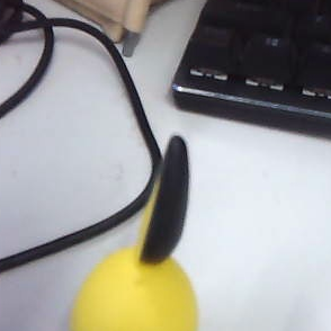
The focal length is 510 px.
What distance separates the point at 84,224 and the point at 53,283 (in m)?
0.023

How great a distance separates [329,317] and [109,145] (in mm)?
106

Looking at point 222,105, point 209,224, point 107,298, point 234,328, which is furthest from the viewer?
point 222,105

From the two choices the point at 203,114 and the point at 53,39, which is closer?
the point at 203,114

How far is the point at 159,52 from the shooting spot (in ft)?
0.818

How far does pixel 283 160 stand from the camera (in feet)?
0.662

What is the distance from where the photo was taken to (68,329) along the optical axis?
0.162m

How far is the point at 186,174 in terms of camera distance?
0.377ft

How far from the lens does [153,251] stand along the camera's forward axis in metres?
0.115

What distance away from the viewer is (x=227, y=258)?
0.174 metres

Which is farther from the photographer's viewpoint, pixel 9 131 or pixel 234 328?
pixel 9 131

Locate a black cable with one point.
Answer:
(29, 86)

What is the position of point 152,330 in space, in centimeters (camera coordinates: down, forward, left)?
(3.5, 11.1, 0.2)

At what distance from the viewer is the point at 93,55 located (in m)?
0.248

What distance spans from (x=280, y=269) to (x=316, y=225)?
0.023 m

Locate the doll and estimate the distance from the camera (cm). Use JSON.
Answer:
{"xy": [134, 320], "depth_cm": 11.2}

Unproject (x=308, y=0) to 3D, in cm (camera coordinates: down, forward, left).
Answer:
(-7.2, 21.4, -6.1)

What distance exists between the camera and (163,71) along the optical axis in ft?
0.785

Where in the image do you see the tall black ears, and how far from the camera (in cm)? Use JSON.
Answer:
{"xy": [167, 203], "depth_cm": 11.2}

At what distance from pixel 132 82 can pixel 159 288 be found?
12.8 centimetres
